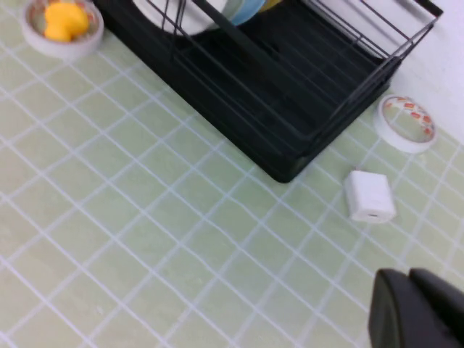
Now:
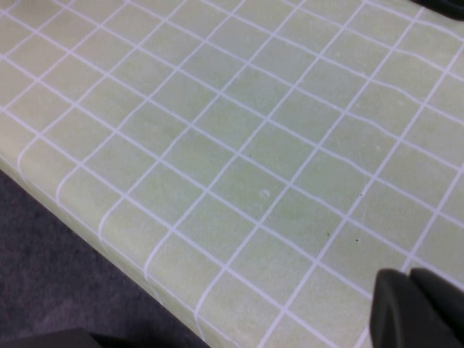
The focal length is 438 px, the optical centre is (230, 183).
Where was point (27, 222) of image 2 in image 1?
out of view
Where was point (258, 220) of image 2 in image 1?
[85, 334]
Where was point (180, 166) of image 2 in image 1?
[23, 271]
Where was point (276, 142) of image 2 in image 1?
[117, 261]
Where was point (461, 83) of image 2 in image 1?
[269, 234]
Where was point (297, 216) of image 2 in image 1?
[120, 334]
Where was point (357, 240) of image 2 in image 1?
out of view
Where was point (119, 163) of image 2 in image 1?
out of view
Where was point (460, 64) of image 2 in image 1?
[271, 219]
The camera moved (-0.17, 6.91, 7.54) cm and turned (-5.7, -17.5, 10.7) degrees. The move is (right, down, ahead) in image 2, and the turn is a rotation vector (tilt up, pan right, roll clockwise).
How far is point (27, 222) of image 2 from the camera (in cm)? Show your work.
Same point in image 1: out of view, so can't triangulate
Depth by eye ≈ 116.9 cm
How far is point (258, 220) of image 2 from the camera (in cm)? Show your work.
Same point in image 1: (85, 334)
Lens distortion: small
Corrected for the turn = (85, 334) rotated by (5.7, 17.5, -10.7) degrees = (249, 292)
Parallax in y = 292 - 220 = 72 px
Pixels from centre = 292 - 183 = 109 px
Depth = (focal length * move down - pixels from centre * move ahead) / parallax = (438 * 6.91 - 109 * 7.54) / 72 = (3026.58 - 821.86) / 72 = 2204.72 / 72 = 30.6 cm
